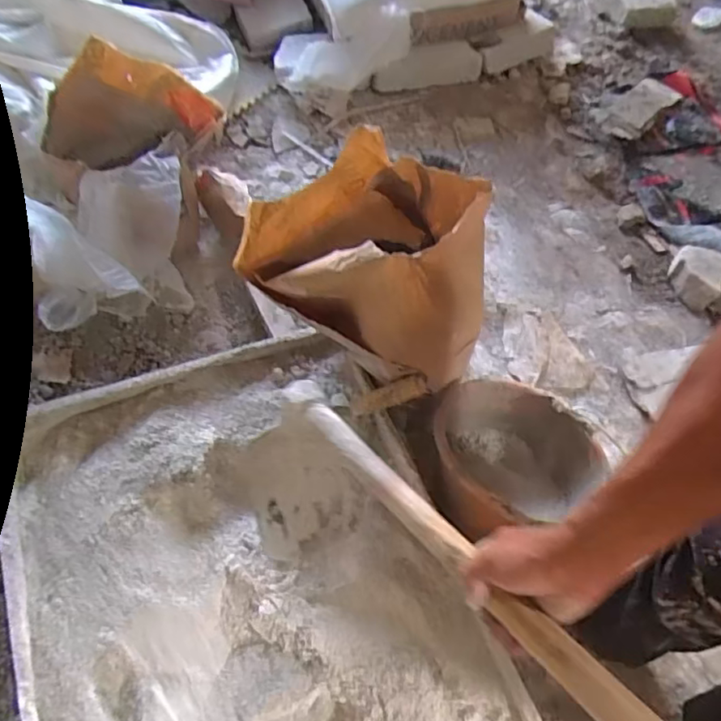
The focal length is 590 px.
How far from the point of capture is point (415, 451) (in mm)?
1125

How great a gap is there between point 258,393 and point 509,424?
0.44 m

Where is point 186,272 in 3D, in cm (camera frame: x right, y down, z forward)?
(-35.6, -18.0, 121.1)

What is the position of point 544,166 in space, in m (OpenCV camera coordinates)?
(0.495, -0.521, 1.586)

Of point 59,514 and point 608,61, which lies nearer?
point 59,514

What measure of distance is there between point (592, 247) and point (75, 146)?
1.20 metres

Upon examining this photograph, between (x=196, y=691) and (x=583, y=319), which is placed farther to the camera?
(x=583, y=319)

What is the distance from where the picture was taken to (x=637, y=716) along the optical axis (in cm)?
42.0

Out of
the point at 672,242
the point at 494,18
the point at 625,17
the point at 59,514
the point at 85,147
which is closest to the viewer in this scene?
the point at 59,514

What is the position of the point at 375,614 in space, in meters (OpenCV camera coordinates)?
(0.022, 0.372, 0.864)

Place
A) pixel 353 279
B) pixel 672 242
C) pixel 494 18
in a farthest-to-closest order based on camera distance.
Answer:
pixel 494 18 > pixel 672 242 > pixel 353 279

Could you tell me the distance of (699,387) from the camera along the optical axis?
378 mm

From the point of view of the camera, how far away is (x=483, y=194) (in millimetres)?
768

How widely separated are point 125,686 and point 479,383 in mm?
682

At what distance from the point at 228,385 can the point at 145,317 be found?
0.862 feet

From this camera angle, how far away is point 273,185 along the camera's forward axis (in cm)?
143.2

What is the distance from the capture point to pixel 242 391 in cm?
102.2

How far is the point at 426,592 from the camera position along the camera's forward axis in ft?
2.87

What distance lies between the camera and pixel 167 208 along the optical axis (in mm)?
1132

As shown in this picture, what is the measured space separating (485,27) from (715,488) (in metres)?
1.67

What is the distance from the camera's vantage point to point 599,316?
4.372ft

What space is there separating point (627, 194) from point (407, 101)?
642mm

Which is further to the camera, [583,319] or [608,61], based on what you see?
[608,61]
